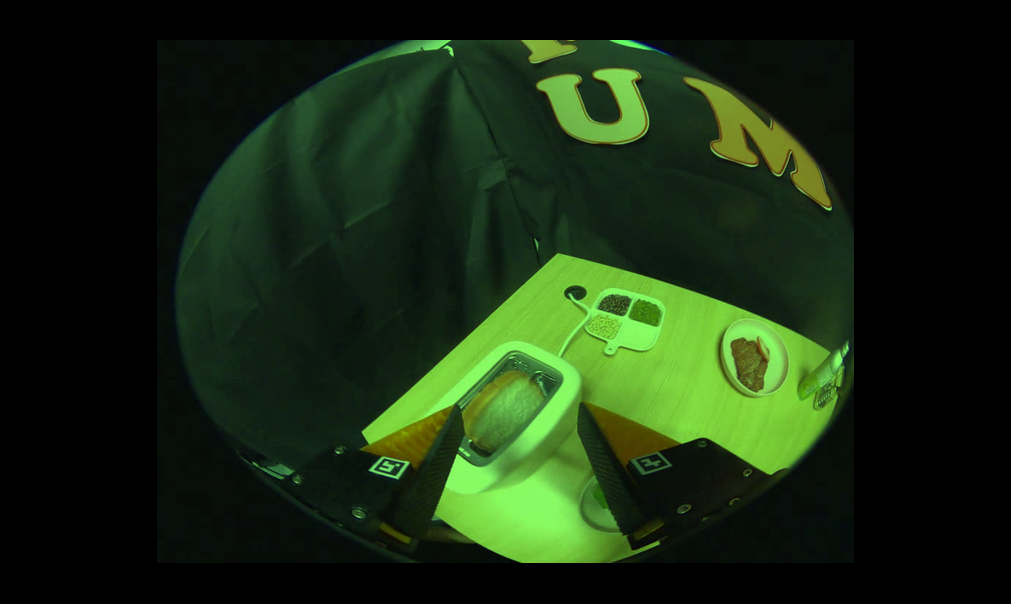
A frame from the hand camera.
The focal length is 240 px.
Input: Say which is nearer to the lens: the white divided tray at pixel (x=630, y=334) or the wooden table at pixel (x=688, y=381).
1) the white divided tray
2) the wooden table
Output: 2
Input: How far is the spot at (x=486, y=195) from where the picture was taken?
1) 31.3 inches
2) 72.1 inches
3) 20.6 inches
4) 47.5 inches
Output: 1
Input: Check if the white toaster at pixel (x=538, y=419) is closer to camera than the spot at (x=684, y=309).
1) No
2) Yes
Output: 2
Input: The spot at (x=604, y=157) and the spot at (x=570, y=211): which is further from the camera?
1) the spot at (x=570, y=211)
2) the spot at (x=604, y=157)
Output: 1
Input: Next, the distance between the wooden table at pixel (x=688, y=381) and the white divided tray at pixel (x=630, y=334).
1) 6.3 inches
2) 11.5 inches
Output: 1
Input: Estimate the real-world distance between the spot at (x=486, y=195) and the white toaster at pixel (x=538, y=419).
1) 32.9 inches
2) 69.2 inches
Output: 1
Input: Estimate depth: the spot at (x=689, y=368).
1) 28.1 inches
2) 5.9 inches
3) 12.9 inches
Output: 3
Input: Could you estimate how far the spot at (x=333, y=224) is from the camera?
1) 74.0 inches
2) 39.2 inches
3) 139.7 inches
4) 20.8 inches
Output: 4
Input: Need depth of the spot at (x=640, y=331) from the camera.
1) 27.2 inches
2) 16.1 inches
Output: 2
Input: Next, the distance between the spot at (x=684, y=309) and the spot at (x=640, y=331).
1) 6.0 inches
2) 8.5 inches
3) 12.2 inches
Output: 1
